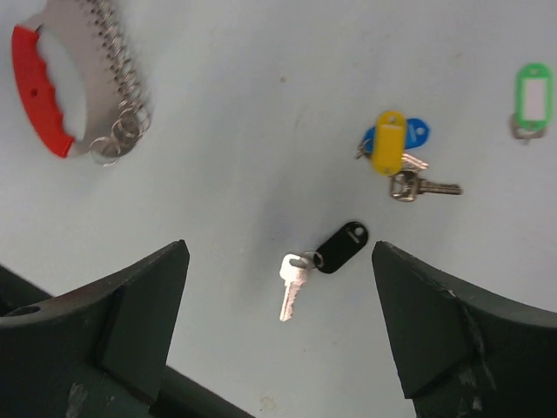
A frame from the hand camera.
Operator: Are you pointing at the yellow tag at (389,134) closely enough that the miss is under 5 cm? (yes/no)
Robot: No.
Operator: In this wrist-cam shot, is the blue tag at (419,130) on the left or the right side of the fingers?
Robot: Right.
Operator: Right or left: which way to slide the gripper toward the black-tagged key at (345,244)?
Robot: Right.
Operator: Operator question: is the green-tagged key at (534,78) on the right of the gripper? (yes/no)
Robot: Yes.
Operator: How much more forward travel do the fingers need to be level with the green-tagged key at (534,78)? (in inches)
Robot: Roughly 5.8 in.
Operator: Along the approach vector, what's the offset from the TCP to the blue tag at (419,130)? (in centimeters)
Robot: Roughly 12.7 cm.
